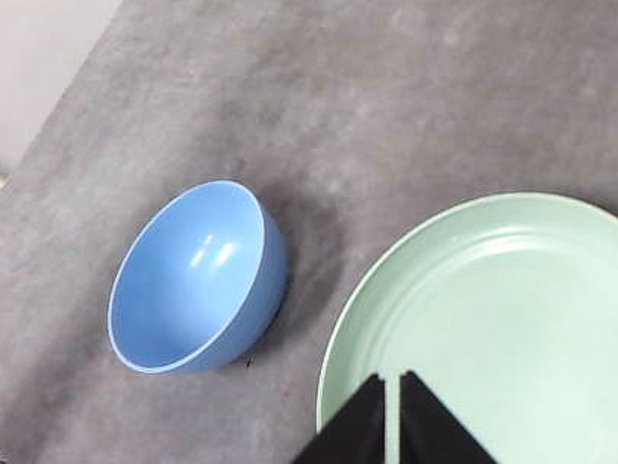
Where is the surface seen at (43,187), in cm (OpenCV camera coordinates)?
(-28.0, -4.8, 76.9)

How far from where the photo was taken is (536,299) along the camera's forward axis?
35.1 cm

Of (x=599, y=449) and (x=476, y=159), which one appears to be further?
(x=476, y=159)

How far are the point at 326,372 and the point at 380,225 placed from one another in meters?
0.115

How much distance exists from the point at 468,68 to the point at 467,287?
0.172 meters

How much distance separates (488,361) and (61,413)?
364 mm

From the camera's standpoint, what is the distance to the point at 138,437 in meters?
0.498

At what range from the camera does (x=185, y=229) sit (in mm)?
522

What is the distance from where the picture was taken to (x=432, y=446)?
91 millimetres

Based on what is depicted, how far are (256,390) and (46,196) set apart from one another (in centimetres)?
41.3

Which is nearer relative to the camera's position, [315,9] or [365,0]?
[365,0]

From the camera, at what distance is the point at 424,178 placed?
1.465ft

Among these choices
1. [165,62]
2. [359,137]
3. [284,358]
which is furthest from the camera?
[165,62]

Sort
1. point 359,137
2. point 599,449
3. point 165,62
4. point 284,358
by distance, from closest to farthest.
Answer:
1. point 599,449
2. point 284,358
3. point 359,137
4. point 165,62

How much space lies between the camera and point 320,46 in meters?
0.586

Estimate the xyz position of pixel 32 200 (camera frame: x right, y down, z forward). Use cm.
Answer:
(-29.1, -3.3, 77.0)

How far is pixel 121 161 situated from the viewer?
2.287 ft

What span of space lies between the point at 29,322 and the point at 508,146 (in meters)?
0.466

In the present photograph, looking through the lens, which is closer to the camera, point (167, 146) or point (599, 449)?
point (599, 449)

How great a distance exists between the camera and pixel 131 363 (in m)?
0.447

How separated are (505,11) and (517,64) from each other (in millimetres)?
54

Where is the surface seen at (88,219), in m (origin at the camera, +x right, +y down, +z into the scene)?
(-0.208, -0.012, 0.684)

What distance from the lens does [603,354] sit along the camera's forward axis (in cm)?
31.8
